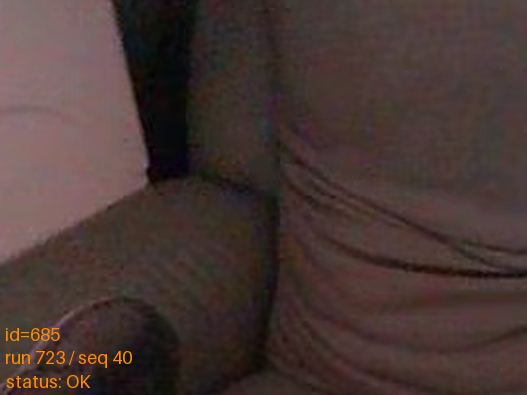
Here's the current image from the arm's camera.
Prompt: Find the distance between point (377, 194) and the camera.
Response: It's 76 centimeters away.

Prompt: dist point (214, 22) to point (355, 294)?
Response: I'd say 37 centimeters.

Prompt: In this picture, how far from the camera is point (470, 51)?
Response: Maybe 68 centimeters.

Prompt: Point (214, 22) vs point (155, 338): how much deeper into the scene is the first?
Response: 85 centimeters, approximately.

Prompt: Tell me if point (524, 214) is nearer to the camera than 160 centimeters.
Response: Yes

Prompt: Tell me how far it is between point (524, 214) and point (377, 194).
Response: ~15 centimeters

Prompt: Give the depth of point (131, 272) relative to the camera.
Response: Estimated at 82 centimeters.

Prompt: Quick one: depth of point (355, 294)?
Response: Roughly 77 centimeters.

